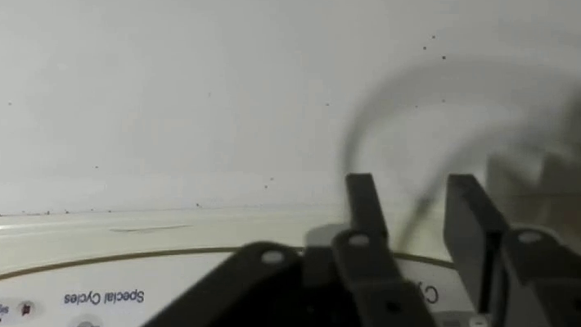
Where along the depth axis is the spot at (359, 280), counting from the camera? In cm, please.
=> Close to 11.1 cm.
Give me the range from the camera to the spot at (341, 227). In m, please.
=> About 0.348 m.
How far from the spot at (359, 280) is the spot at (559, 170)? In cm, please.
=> It's about 27.7 cm.
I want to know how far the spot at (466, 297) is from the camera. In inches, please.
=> Approximately 12.9 in.
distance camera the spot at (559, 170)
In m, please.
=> 0.347 m, roughly.
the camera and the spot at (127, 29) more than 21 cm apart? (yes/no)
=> Yes
